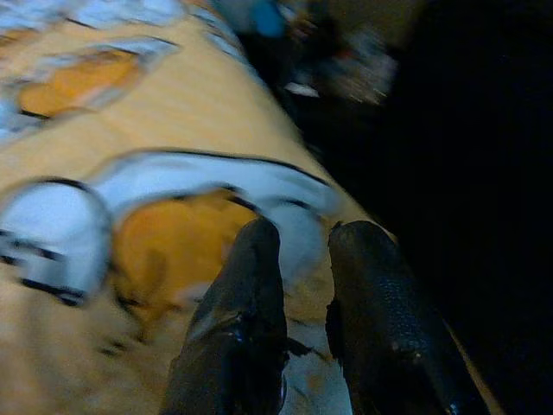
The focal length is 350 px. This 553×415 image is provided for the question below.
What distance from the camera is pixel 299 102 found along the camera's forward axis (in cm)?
88.4

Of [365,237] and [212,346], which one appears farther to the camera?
[365,237]

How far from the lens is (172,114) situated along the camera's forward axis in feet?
0.987

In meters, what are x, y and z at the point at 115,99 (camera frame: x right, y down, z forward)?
(-0.146, -0.099, 0.316)

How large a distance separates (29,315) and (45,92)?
0.705 ft

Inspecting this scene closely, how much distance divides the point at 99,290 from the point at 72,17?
0.433m

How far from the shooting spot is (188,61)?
363 mm

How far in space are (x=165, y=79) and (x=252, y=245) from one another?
1.003 feet

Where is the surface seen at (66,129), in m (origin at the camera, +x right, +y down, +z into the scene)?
(-0.176, -0.067, 0.293)

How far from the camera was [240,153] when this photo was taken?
11.04 inches

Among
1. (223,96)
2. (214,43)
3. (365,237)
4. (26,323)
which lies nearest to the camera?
(365,237)

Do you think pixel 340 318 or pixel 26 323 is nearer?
pixel 340 318

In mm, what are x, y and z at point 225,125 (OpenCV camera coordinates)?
(-42, -70, 295)

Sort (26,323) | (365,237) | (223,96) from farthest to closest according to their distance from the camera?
(223,96) → (26,323) → (365,237)

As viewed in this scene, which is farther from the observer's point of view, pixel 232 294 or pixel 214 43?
pixel 214 43

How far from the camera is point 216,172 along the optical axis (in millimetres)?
270

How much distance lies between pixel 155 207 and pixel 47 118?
0.493 feet

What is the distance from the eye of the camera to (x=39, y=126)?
29.8 centimetres

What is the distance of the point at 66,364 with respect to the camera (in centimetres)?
24.3

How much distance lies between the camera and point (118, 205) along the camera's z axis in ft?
0.826

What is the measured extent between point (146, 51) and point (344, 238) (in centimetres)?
37.2

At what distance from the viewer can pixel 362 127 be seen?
82.6 cm

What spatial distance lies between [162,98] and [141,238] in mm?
141
